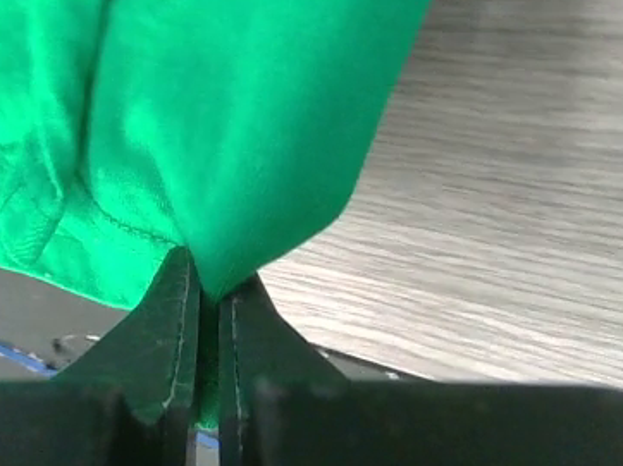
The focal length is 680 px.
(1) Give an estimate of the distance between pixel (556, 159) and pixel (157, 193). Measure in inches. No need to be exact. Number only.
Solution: 3
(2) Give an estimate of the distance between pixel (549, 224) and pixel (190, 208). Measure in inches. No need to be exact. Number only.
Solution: 3
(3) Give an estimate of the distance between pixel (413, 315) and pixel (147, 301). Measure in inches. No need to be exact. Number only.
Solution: 4
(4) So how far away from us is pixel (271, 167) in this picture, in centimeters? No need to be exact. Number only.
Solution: 13
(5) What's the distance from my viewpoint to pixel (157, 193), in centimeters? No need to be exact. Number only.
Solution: 15
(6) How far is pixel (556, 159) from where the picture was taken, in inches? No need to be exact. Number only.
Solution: 6
